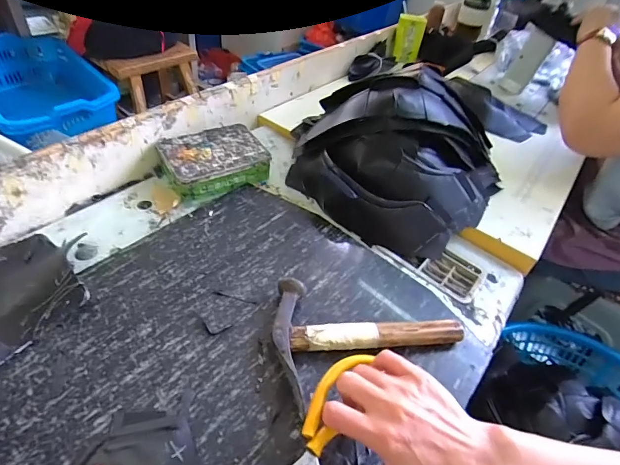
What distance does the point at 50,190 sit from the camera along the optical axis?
0.495 meters

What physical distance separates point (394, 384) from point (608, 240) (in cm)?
84.7

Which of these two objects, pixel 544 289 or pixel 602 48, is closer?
pixel 602 48

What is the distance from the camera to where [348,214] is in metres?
0.545

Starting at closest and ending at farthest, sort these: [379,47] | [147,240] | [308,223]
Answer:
1. [147,240]
2. [308,223]
3. [379,47]

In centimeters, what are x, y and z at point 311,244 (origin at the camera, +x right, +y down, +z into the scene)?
(0.2, 1.6, 51.1)

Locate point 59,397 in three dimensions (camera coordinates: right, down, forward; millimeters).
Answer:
(-223, 147, 339)

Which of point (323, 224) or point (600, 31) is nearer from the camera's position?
point (323, 224)

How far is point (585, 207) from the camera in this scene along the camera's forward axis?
0.871 m

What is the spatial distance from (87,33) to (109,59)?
0.108m

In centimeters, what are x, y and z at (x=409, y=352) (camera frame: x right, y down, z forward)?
(11.0, 13.2, 42.3)

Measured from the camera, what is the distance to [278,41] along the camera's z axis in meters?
2.396

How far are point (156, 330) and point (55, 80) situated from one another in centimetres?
174.5

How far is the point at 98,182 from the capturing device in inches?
21.41

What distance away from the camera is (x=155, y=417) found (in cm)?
32.1

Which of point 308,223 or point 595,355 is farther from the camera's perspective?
point 595,355

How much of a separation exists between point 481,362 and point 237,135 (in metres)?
0.476

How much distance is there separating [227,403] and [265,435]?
45mm

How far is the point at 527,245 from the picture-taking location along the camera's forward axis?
566 millimetres

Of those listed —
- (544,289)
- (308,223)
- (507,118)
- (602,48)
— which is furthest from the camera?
(544,289)

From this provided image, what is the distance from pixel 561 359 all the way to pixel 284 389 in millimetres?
995

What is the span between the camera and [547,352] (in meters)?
1.051

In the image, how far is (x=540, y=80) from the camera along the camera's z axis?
1.055 m
